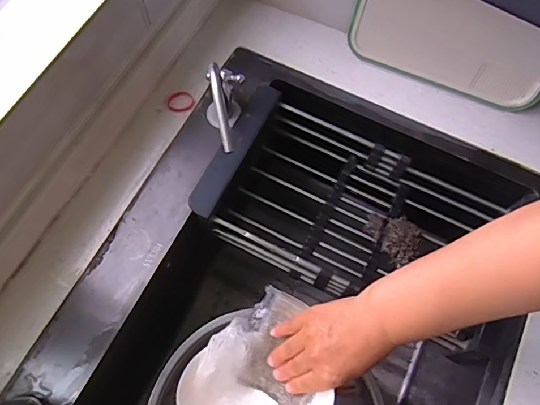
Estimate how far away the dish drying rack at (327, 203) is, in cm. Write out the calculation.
Edges: (252, 97), (491, 219)
Real size ~ 33.8 cm
Size in the image = sqrt((491 - 252)**2 + (219 - 97)**2) = 268 px
Focal length ~ 450 px
Distance from the camera = focal length * real size / size in the image = 450 * 33.8 / 268 = 56.8 cm
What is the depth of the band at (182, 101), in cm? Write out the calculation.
Edges: (166, 102), (195, 102)
Real size ~ 3.6 cm
Size in the image = 195 - 166 = 29 px
Distance from the camera = focal length * real size / size in the image = 450 * 3.6 / 29 = 55.9 cm
